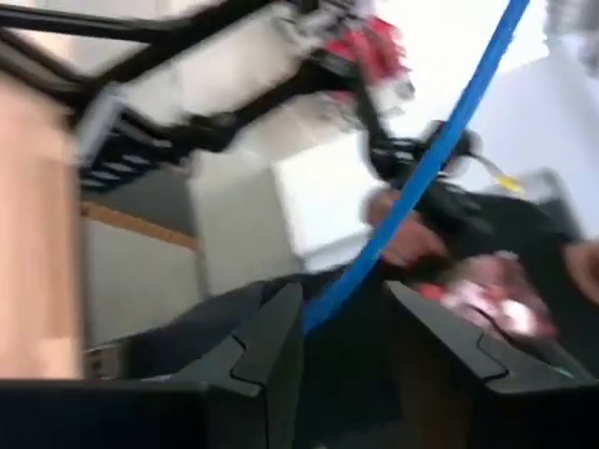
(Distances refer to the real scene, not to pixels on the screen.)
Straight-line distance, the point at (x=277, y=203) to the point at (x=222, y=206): 98.7 cm.
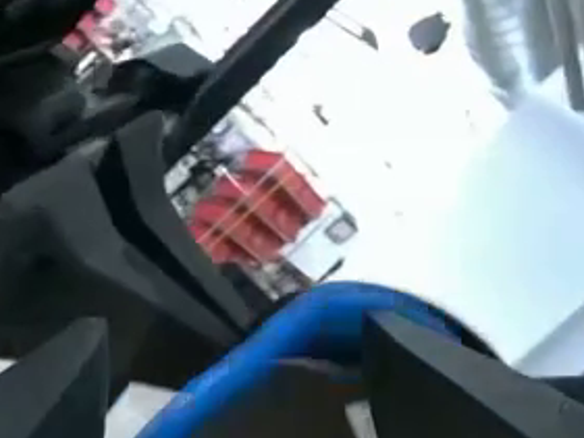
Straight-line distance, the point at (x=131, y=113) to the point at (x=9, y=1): 7.1 cm.
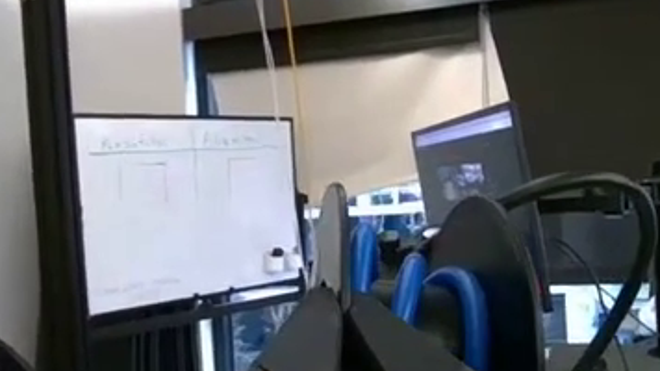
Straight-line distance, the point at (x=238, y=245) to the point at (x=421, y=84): 137.2 cm.
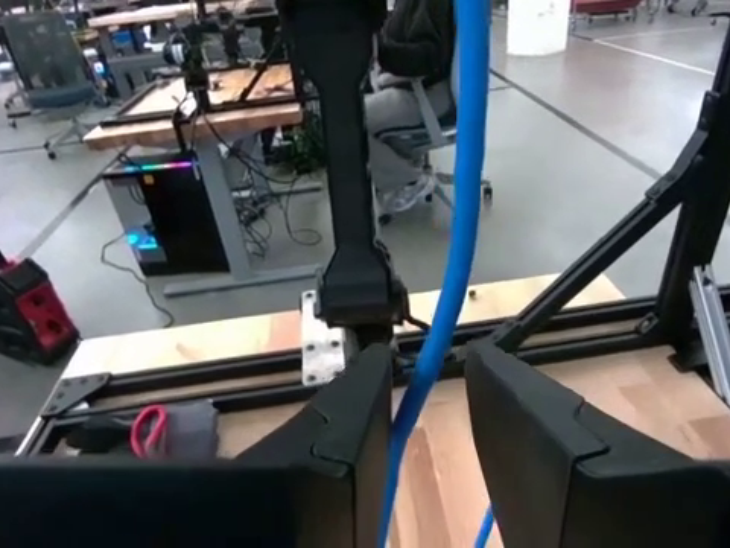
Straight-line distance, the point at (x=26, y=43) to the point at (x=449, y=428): 562.3 cm.
